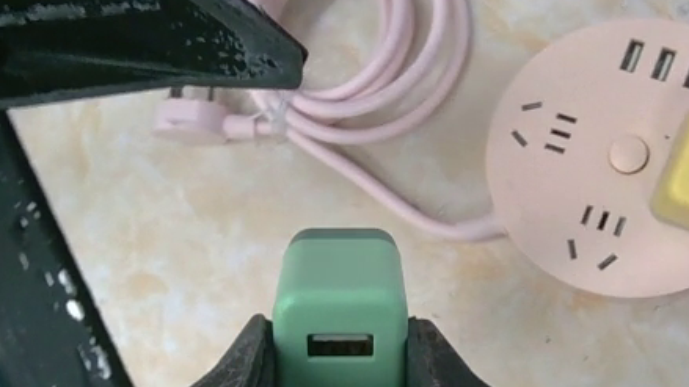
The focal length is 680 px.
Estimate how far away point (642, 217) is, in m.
0.252
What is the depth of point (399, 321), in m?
0.127
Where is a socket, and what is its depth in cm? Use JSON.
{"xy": [598, 101], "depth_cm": 26.0}
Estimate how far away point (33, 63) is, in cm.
15.9
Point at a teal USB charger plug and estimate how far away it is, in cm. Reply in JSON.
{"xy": [339, 307], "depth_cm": 12.6}
